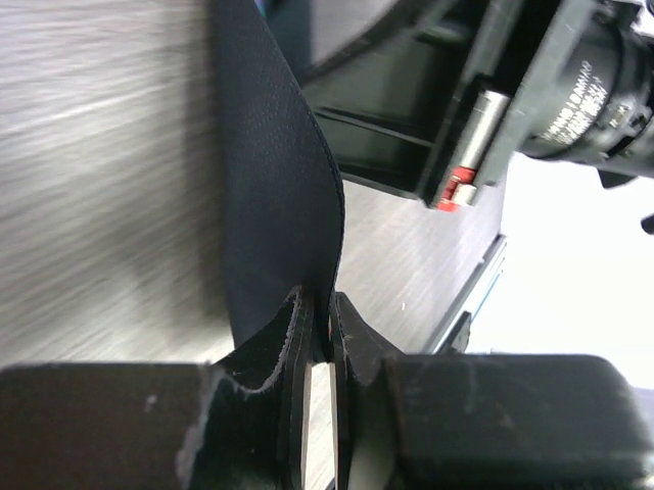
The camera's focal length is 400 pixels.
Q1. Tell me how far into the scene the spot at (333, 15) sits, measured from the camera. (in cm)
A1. 20.8 cm or so.

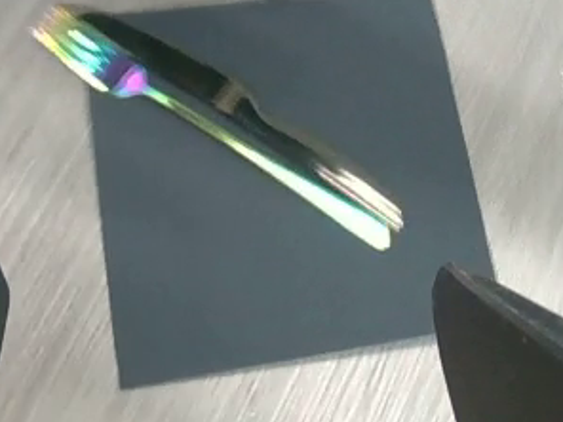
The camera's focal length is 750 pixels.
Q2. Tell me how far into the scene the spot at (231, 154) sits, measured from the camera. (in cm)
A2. 39.6 cm or so.

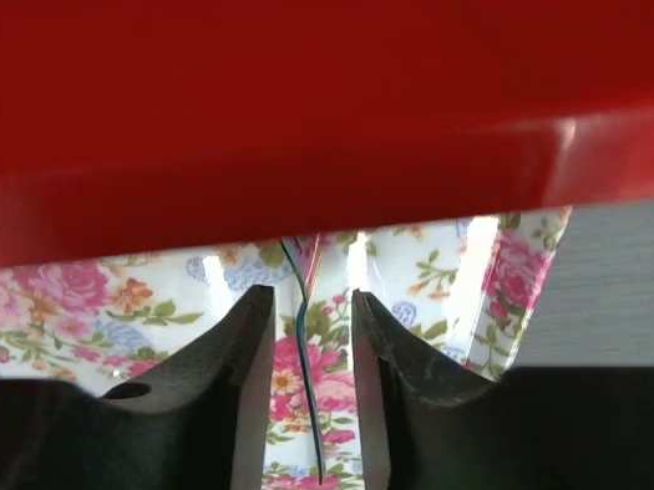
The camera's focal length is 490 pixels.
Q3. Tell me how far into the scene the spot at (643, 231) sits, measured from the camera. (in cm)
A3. 16.5 cm or so.

